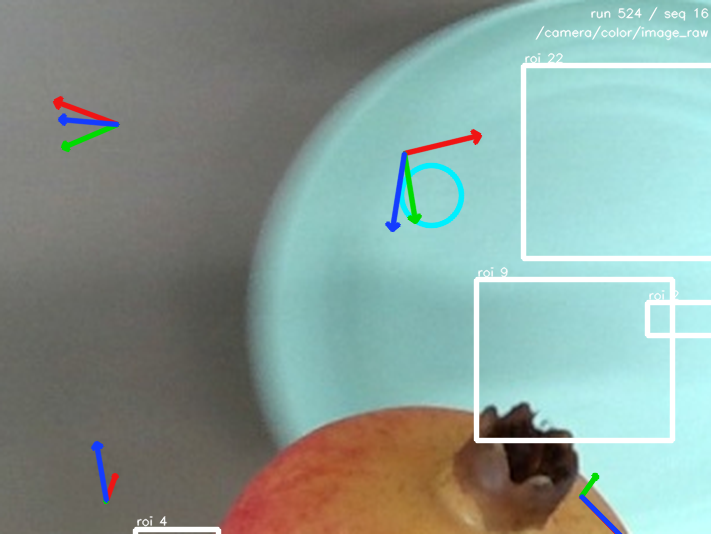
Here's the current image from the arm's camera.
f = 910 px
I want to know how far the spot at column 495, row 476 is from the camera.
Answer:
The spot at column 495, row 476 sits about 13.4 centimetres away.
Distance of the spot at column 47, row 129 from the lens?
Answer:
31.7 centimetres.
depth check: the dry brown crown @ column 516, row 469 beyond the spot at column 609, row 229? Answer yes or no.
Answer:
no
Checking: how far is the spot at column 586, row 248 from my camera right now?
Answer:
Approximately 28.7 centimetres.
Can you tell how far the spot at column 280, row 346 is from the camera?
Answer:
I'd estimate 30.5 centimetres.
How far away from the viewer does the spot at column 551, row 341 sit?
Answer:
The depth is 30.2 centimetres.
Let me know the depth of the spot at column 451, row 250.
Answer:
I'd estimate 29.7 centimetres.
